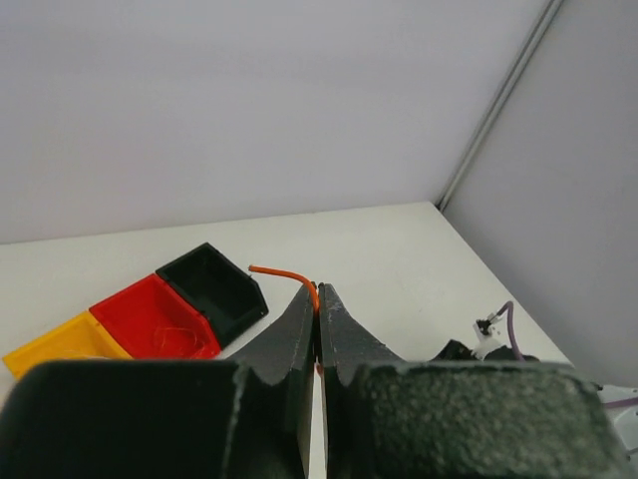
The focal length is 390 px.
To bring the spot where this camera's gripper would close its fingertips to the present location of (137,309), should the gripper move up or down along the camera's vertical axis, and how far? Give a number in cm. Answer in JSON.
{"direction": "down", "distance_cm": 9.4}

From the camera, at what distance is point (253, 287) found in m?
0.727

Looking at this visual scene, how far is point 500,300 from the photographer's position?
95.3 cm

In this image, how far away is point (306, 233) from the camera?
963 millimetres

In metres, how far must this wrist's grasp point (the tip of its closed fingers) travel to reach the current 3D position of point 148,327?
0.629

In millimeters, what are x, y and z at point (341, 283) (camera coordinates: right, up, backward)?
(43, -83, -855)

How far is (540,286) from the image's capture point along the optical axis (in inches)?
38.20

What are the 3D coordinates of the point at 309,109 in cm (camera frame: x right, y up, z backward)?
(-2.5, 28.1, -80.6)

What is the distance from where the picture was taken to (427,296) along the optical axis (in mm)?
906

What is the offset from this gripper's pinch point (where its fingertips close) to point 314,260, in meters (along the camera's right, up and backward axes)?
(-0.015, -0.018, -0.755)

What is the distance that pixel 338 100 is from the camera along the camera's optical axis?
818 millimetres

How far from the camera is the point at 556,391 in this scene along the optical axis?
3.2cm

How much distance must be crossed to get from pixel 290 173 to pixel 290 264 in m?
0.213

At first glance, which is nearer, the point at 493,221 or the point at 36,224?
the point at 36,224

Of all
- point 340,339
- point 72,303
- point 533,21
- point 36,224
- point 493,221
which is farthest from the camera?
point 493,221

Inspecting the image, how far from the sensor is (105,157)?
2.316ft

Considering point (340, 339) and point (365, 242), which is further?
point (365, 242)

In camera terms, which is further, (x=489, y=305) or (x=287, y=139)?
(x=489, y=305)

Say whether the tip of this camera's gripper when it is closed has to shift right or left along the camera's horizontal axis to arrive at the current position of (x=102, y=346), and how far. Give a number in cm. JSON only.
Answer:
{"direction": "left", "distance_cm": 33.5}

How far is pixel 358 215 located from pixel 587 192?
0.531 metres

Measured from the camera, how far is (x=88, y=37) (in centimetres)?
56.8

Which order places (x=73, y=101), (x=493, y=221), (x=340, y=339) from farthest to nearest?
(x=493, y=221) → (x=73, y=101) → (x=340, y=339)

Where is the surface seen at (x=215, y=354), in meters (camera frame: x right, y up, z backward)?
(-0.177, -0.182, -0.653)

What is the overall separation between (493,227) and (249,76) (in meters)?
0.754

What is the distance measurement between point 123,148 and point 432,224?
79.8 centimetres

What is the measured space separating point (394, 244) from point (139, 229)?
0.608 metres

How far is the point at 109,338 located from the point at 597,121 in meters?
1.011
